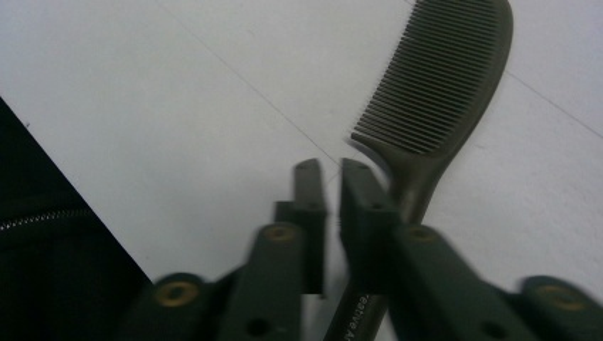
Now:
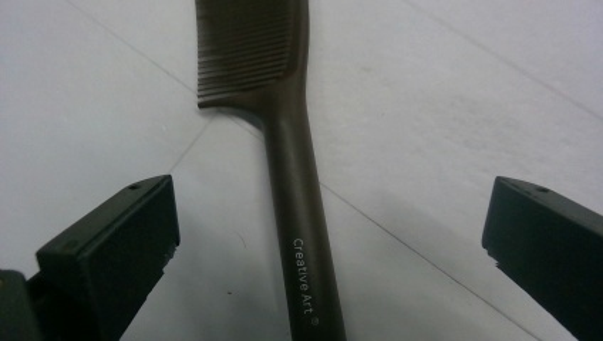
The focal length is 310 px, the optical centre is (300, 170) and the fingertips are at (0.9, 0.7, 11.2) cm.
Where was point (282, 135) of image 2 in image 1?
[404, 203]
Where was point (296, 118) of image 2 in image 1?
[421, 195]
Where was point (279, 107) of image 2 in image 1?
[413, 178]
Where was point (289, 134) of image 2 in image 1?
[410, 204]
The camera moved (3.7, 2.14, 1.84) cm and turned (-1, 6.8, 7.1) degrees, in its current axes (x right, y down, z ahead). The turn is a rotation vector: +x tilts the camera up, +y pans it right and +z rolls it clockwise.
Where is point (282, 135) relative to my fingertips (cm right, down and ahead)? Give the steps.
In image 1: (404, 203)
Lens distortion: small
With the camera's turn undone = (404, 203) rotated by (1, -6.8, -7.1) degrees = (367, 186)
Parallax in x = 367 − 282 = 85 px
Pixels from centre = 367 − 300 = 67 px
Depth = (focal length × move right − pixels from centre × move ahead) ÷ parallax = (310 × 3.7 − 67 × 1.84) ÷ 85 = (1147 − 123.28) ÷ 85 = 1023.72 ÷ 85 = 12.0 cm
Right of the camera = (x − centre x) × depth ÷ focal length = (282 − 300) × 12.0 ÷ 310 = -0.7 cm
Down from the camera = (y − centre y) × depth ÷ focal length = (135 − 170) × 12.0 ÷ 310 = -1.4 cm
From the fingertips = (right, down, depth) − fingertips = (-0.7, -1.4, 12.0) − (0.9, 0.7, 11.2) = (-1.6, -2.1, 0.8) cm
Between the fingers? maybe
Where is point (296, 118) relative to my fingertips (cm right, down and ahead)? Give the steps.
In image 1: (421, 195)
Lens distortion: small
With the camera's turn undone = (421, 195) rotated by (1, -6.8, -7.1) degrees = (382, 176)
Parallax in x = 382 − 296 = 86 px
Pixels from centre = 382 − 300 = 82 px
Depth = (focal length × move right − pixels from centre × move ahead) ÷ parallax = (310 × 3.7 − 82 × 1.84) ÷ 86 = (1147 − 150.88) ÷ 86 = 996.12 ÷ 86 = 11.6 cm
Right of the camera = (x − centre x) × depth ÷ focal length = (296 − 300) × 11.6 ÷ 310 = -0.1 cm
Down from the camera = (y − centre y) × depth ÷ focal length = (118 − 170) × 11.6 ÷ 310 = -1.9 cm
From the fingertips = (right, down, depth) − fingertips = (-0.1, -1.9, 11.6) − (0.9, 0.7, 11.2) = (-1.0, -2.6, 0.4) cm
Between the fingers? no
